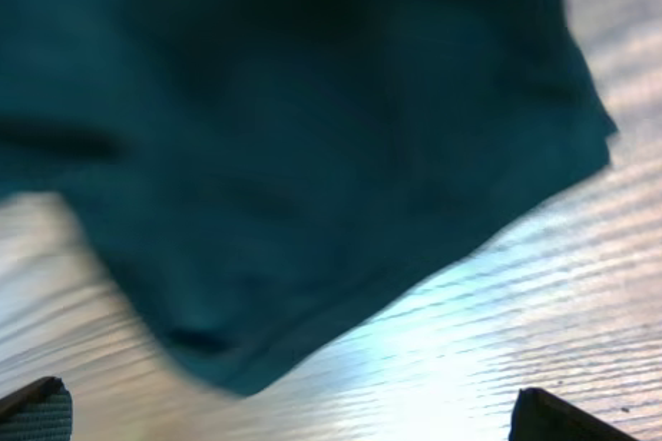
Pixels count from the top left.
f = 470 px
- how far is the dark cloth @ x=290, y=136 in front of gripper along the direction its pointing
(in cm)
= 6
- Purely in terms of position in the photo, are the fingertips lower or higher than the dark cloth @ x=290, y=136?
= lower
